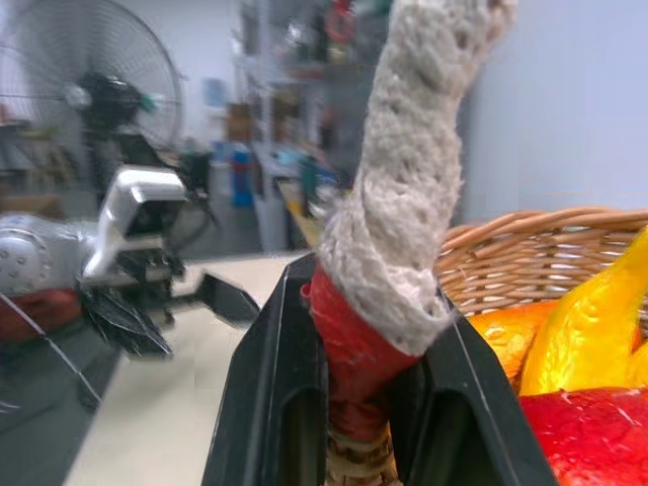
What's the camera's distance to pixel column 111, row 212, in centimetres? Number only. 26.1
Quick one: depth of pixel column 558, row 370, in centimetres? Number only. 16.8
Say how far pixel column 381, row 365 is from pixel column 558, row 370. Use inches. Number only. 5.7
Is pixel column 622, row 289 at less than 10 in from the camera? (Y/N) Y
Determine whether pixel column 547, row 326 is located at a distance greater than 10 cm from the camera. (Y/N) Y
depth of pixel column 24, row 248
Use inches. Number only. 11.4
